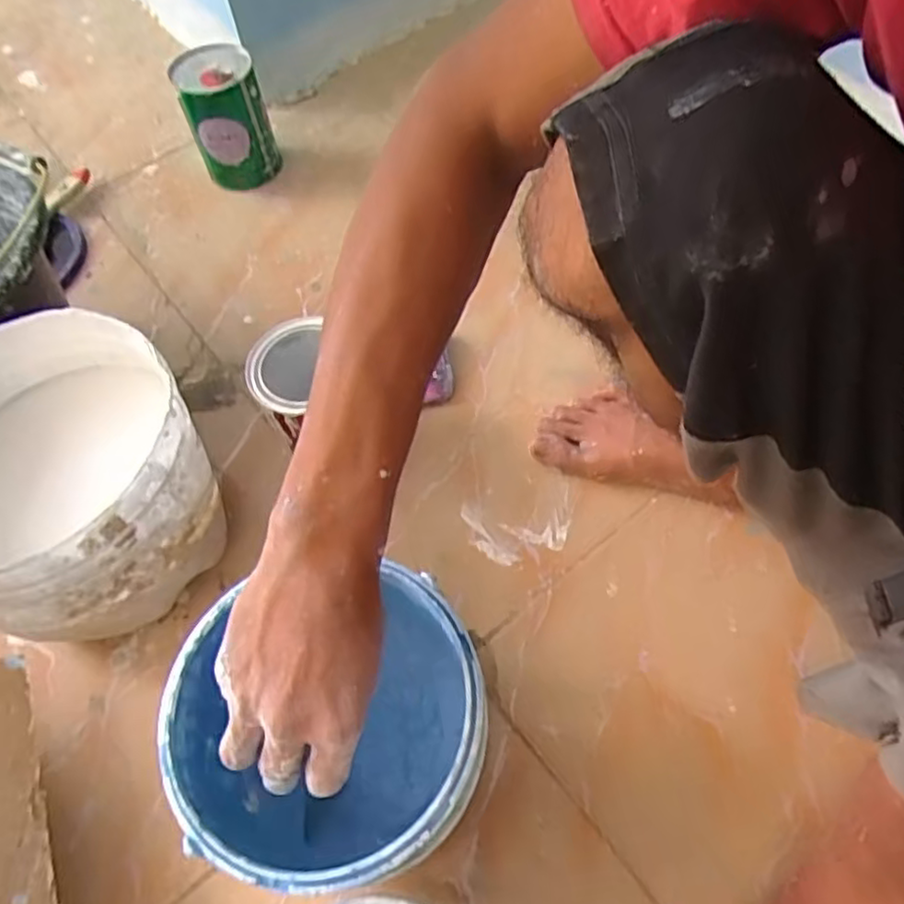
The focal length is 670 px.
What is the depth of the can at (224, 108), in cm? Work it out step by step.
Edge pixels: (200, 46), (256, 188)
Physical span ≈ 19.5 cm
Span in pixels = √((256 − 200)² + (188 − 46)²) = 153 px
Depth = focal length × physical span / span in pixels = 670 × 19.5 / 153 = 85.4 cm
